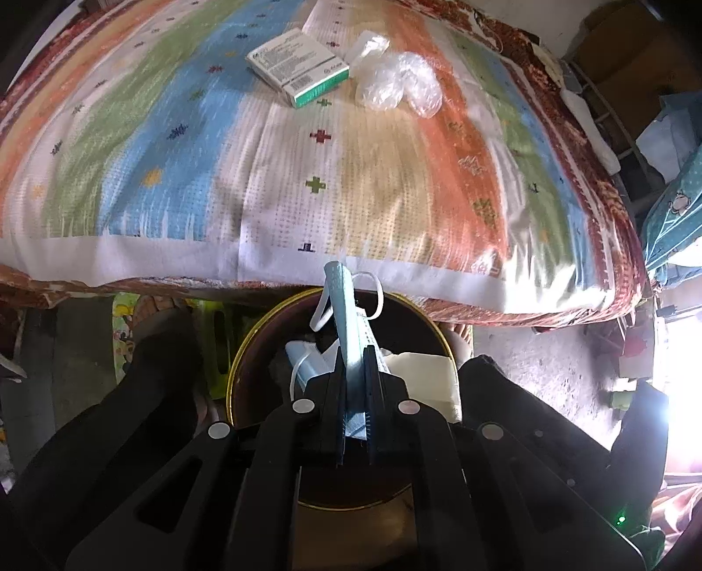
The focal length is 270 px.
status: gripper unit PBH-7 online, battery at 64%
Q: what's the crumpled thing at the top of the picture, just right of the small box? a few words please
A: crumpled clear plastic bag
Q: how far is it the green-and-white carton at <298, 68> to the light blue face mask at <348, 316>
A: 261mm
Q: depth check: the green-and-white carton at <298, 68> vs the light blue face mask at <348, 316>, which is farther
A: The green-and-white carton
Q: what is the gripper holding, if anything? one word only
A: mask
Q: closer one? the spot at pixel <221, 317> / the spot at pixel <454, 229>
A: The spot at pixel <454, 229>
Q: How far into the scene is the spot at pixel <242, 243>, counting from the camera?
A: 199mm
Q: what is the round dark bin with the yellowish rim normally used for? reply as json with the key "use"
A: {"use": "holding trash"}
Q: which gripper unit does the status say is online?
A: the gripper unit online is PBH-7.
